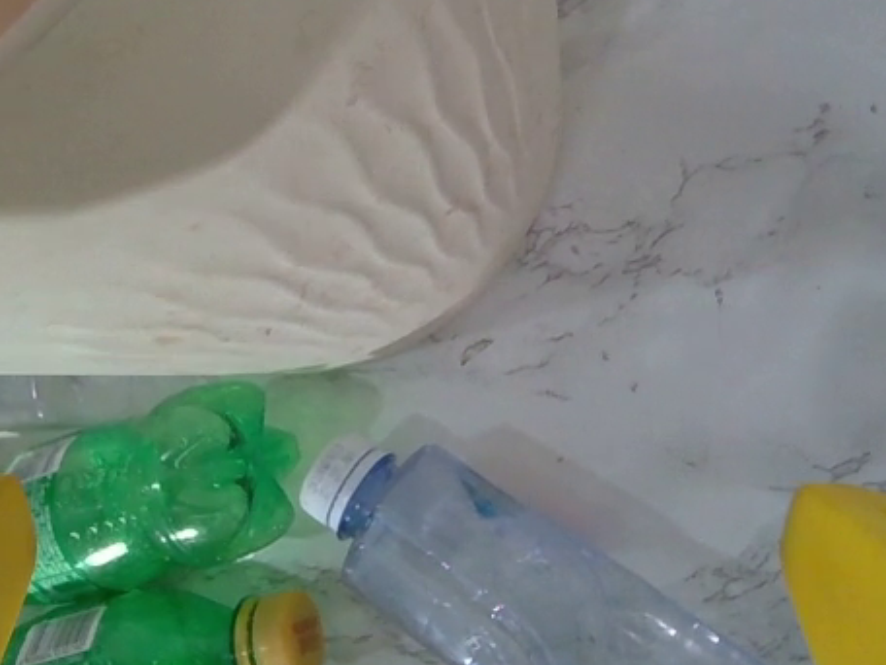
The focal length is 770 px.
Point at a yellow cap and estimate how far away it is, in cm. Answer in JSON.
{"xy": [280, 646], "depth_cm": 24.7}
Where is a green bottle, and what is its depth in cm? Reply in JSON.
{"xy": [173, 487], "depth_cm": 25.3}
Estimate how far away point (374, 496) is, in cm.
25.5
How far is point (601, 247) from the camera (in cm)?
29.1
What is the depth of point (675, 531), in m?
0.260
